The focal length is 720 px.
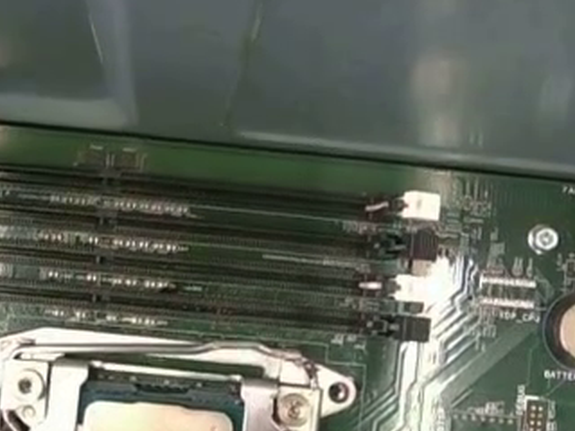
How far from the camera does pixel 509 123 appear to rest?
16.5 cm

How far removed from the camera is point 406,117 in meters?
0.167

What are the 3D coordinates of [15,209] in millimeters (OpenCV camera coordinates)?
(-71, -2, 180)

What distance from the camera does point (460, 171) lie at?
205mm

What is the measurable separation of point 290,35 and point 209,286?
0.084 meters

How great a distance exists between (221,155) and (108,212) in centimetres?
3.4

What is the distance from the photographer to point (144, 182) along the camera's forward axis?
187 millimetres

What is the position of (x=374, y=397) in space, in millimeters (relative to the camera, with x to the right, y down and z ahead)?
(23, 49, 193)

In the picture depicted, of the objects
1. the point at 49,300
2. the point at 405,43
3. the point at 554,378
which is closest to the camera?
the point at 405,43

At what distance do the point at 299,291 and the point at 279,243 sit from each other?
0.54 inches

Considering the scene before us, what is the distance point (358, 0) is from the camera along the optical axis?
107 mm

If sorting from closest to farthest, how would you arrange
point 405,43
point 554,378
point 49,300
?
point 405,43 < point 49,300 < point 554,378

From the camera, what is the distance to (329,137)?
0.619ft

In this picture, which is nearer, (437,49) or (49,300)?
(437,49)

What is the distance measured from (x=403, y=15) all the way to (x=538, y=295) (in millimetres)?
118

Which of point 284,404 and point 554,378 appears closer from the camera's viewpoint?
point 284,404

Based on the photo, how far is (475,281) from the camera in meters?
0.202

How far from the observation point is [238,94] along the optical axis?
0.155 m

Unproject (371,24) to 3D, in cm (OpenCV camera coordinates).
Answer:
(1.2, -2.9, 11.5)

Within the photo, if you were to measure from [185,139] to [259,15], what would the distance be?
0.274ft

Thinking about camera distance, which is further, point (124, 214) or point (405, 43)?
point (124, 214)

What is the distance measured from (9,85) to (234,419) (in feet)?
0.333

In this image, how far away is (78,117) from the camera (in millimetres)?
184
